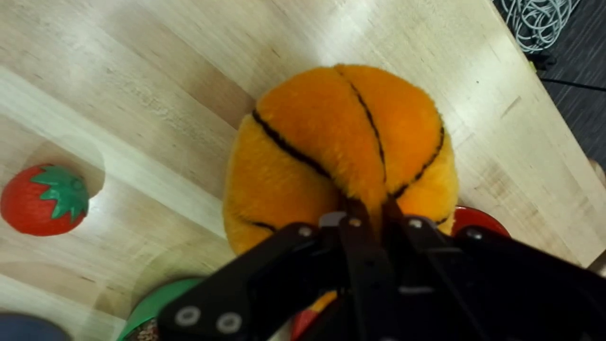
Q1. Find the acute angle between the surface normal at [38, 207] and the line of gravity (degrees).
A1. 12

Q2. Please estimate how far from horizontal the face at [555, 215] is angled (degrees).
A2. 0

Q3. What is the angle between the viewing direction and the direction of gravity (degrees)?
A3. 27

